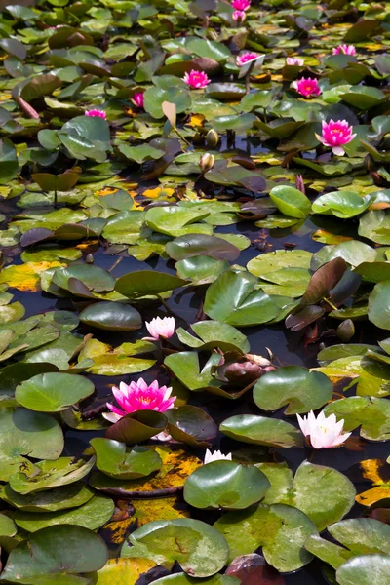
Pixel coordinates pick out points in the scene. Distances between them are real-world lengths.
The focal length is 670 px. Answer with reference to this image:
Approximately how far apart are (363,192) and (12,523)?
8.18 feet

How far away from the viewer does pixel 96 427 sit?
2.03 metres

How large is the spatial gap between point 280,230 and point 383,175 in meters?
0.74

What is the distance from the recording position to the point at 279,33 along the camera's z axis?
21.9 feet

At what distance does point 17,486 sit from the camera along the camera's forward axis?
177 cm

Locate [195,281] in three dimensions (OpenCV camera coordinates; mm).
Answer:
(2, -45, 2664)

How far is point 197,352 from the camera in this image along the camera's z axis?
7.56 feet

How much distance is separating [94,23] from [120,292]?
5212 mm

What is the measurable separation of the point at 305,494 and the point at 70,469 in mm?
647

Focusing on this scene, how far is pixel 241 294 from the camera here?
99.3 inches

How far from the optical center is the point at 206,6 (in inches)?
281

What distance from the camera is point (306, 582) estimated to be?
5.07 ft

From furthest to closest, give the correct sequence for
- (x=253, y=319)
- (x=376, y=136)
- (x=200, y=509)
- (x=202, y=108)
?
(x=202, y=108)
(x=376, y=136)
(x=253, y=319)
(x=200, y=509)

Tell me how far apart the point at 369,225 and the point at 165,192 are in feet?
3.73

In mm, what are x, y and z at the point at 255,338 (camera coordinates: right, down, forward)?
(223, 169, 2434)

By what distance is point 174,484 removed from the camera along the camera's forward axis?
1833 millimetres

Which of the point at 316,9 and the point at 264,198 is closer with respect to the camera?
the point at 264,198

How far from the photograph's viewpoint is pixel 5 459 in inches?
74.4

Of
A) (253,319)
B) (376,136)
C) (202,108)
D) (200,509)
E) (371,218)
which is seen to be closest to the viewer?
(200,509)

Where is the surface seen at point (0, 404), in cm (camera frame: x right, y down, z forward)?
(-61, 35, 208)

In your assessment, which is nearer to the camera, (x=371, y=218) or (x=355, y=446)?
(x=355, y=446)

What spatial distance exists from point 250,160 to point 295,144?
39cm

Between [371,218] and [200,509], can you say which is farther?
[371,218]
